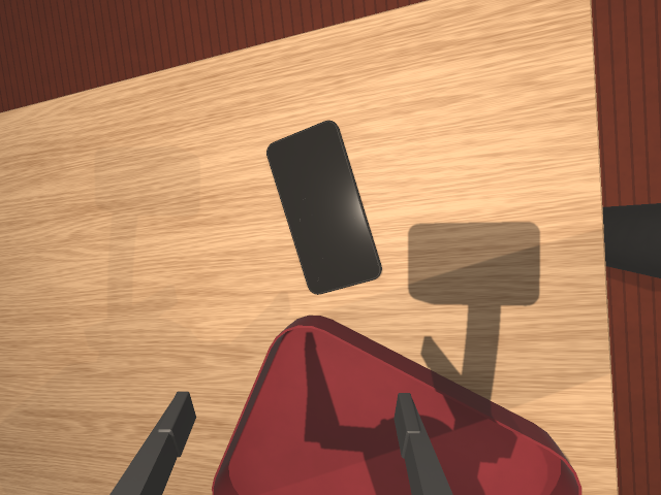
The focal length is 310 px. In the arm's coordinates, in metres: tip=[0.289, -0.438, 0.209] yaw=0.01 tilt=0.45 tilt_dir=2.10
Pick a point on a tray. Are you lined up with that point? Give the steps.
Tray: pixel (349, 430)
Going straight down, the gripper lands at: (357, 297)
Gap right in the image ≈ -0.005 m
Gap up in the image ≈ -0.136 m
Image right, in the arm's axes = (cos(yaw), sin(yaw)) = (cos(0.01), sin(0.01)) = (1.000, 0.010)
Image up, in the arm's axes = (-sin(yaw), cos(yaw)) = (-0.010, 1.000)
Move = gap right * image right + gap up * image up = -0.005 * (1.000, 0.010) + (-0.136) * (-0.010, 1.000) = (-0.004, -0.136) m
Target = tip + move = (0.289, -0.438) + (-0.004, -0.136) = (0.285, -0.574) m
Length of the move = sqrt((-0.004)^2 + (-0.136)^2) = 0.136 m
Lined up (within 0.02 m)? 0.136 >= 0.02, so no
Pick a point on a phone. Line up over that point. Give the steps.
Phone: pixel (323, 208)
Going straight down, the gripper lands at: (357, 297)
Gap right in the image ≈ -0.033 m
Gap up in the image ≈ 0.087 m
Image right, in the arm's axes = (cos(yaw), sin(yaw)) = (cos(0.01), sin(0.01)) = (1.000, 0.010)
Image up, in the arm's axes = (-sin(yaw), cos(yaw)) = (-0.010, 1.000)
Move = gap right * image right + gap up * image up = -0.033 * (1.000, 0.010) + 0.087 * (-0.010, 1.000) = (-0.034, 0.087) m
Target = tip + move = (0.289, -0.438) + (-0.034, 0.087) = (0.255, -0.351) m
Length of the move = sqrt((-0.034)^2 + 0.087^2) = 0.093 m
Lined up already (within 0.02 m)? 0.093 >= 0.02, so no
